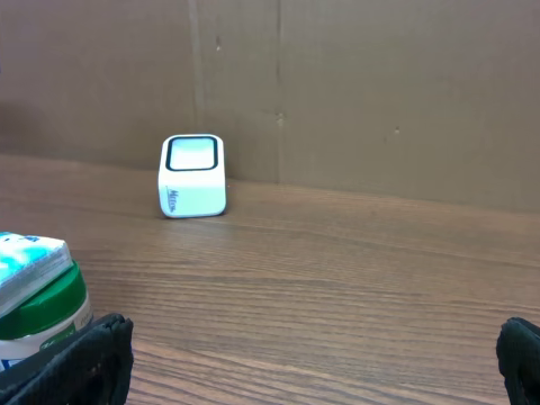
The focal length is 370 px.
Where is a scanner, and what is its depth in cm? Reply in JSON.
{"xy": [194, 176], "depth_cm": 50.8}
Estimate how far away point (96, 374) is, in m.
0.08
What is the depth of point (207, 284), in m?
0.39
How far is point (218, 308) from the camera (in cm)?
36.0
